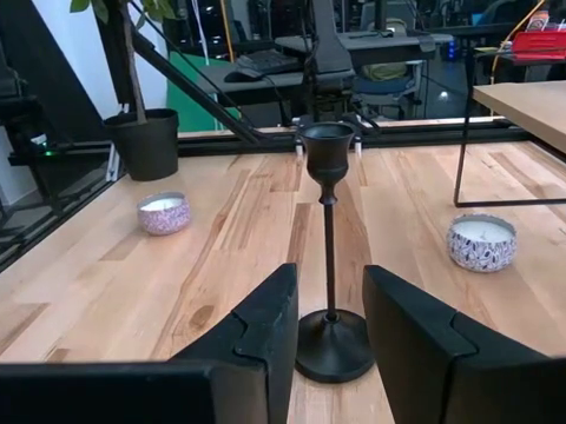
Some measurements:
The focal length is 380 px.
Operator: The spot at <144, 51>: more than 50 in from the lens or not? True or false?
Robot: False.
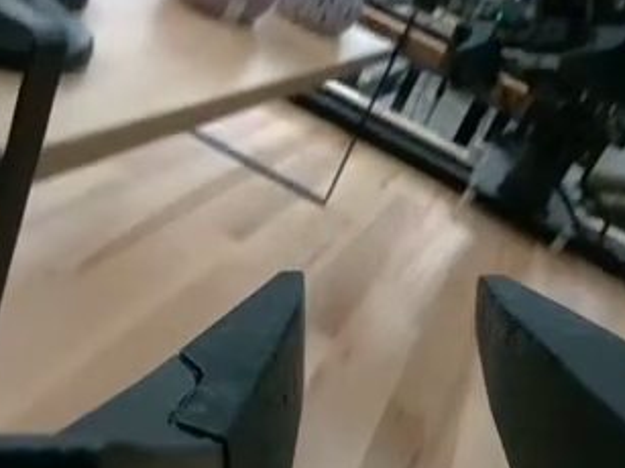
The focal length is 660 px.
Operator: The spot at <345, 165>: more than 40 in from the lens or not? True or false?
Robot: False.
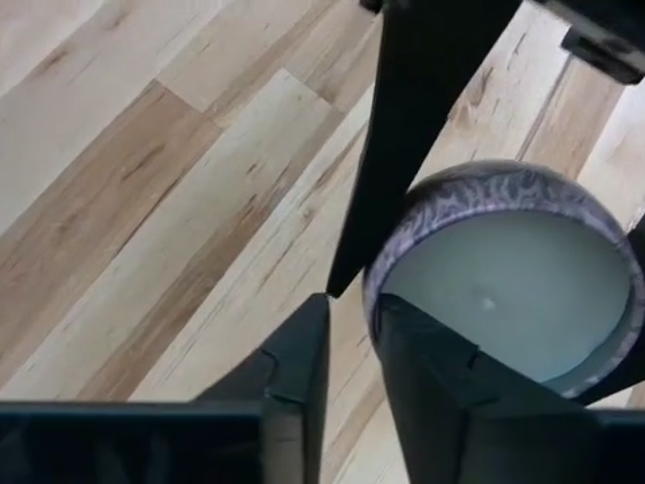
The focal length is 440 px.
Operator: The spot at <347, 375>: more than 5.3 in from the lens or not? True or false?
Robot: True.
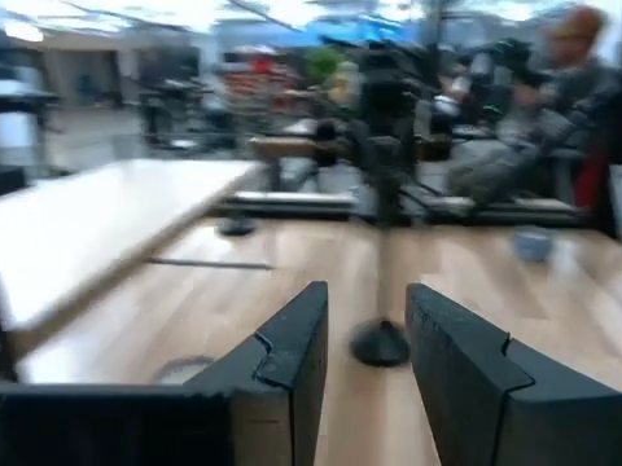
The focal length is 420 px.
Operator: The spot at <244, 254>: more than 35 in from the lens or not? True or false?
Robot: False.
